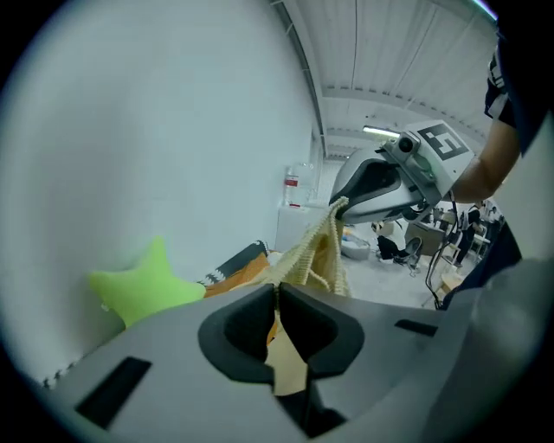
the spot at (357, 191) depth estimate = 13cm.
extra depth of the spot at (211, 131) over the spot at (196, 125) = 7cm.
front-most of the spot at (344, 117), the spot at (183, 236) = The spot at (183, 236).
the spot at (294, 218)/the spot at (240, 245) closer to camera = The spot at (240, 245).
est. distance the spot at (196, 125) to the spot at (211, 131) = 8cm.
spatial distance the spot at (240, 245) to the spot at (183, 236) = 42cm.
